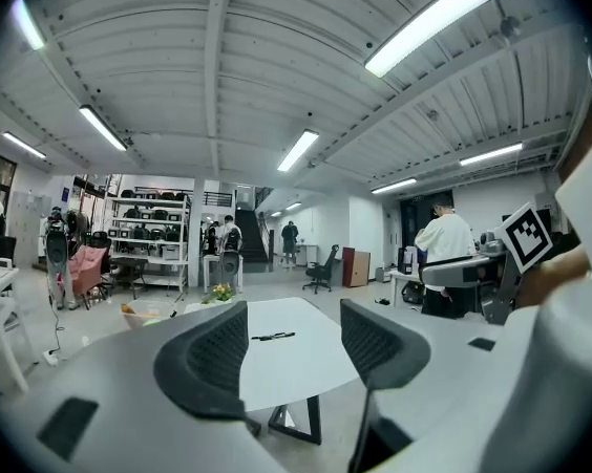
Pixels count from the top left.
The camera's distance to the spot at (331, 206) is greater than its distance to the spot at (372, 126) by 2.78 m.
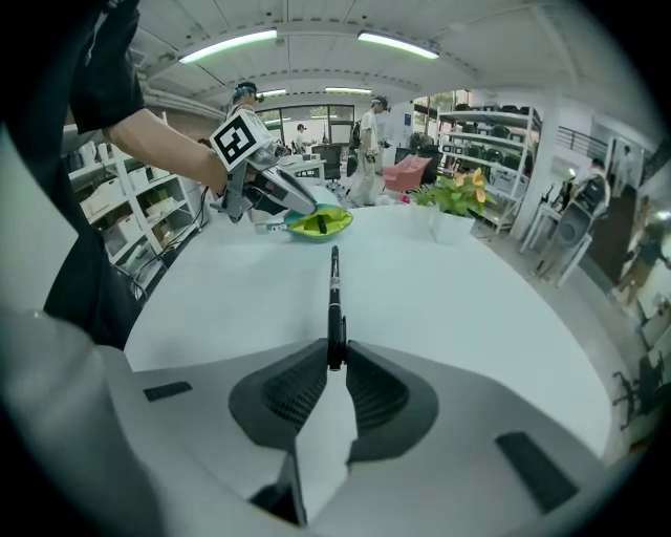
The camera's distance to the spot at (255, 274) is greater than its distance to the spot at (228, 345) by 0.09 m.
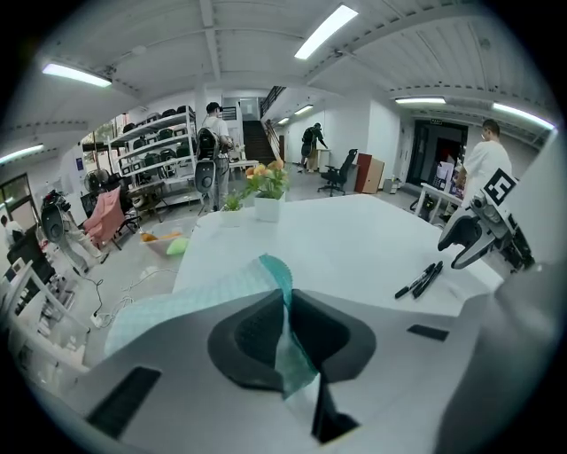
The camera's distance to the spot at (321, 158) is greater than its distance to the spot at (361, 302) by 3.72 m.
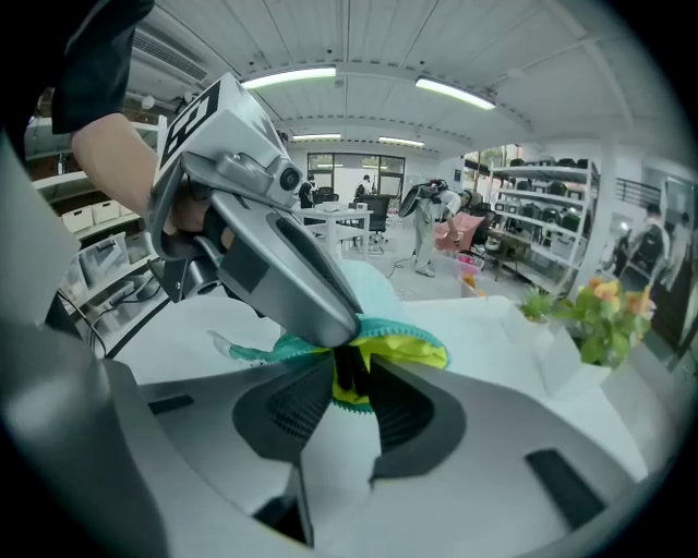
The camera's distance to the spot at (417, 288) is greater than its distance to the spot at (261, 219) by 1.76 m.
